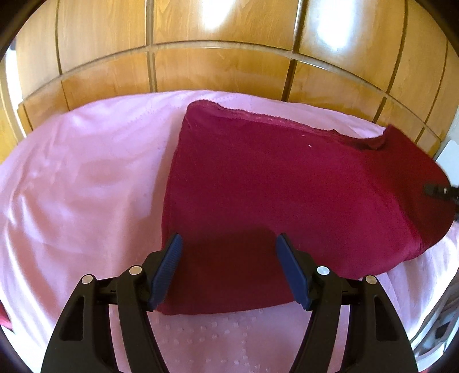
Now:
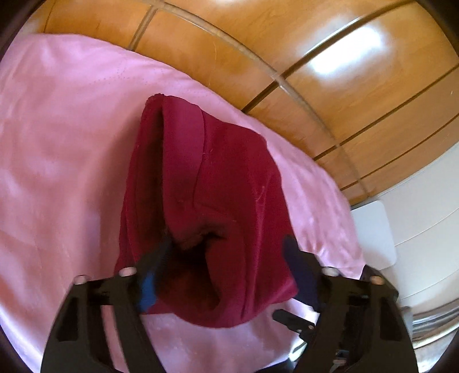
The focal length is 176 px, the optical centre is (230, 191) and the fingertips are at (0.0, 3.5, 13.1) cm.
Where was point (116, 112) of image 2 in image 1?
[154, 136]
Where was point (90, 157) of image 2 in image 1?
[134, 175]
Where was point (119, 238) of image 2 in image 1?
[161, 235]
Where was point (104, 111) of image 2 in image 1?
[142, 139]
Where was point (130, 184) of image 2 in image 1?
[169, 186]
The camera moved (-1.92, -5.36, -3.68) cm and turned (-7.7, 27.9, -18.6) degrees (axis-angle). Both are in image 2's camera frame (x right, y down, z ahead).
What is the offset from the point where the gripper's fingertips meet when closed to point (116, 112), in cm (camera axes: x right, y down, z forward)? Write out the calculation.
Same point in image 1: (154, 136)
Lens distortion: too large to triangulate
Estimated depth: about 19.2 cm
Right of the camera: about -16.0 cm
Down from the camera: about -11.1 cm
Offset = (right, down, depth) - fingertips = (-16.0, -11.1, 19.2) - (0.0, 3.5, 13.1) = (-16.0, -14.6, 6.1) cm
Between the fingers? no
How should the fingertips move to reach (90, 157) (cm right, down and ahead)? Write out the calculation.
Same point in image 1: (134, 175)
Lens distortion: too large to triangulate
Estimated depth: about 15.0 cm
Right of the camera: about -15.9 cm
Down from the camera: about -3.8 cm
Offset = (right, down, depth) - fingertips = (-15.9, -3.8, 15.0) - (0.0, 3.5, 13.1) = (-15.9, -7.3, 1.9) cm
Between the fingers? no
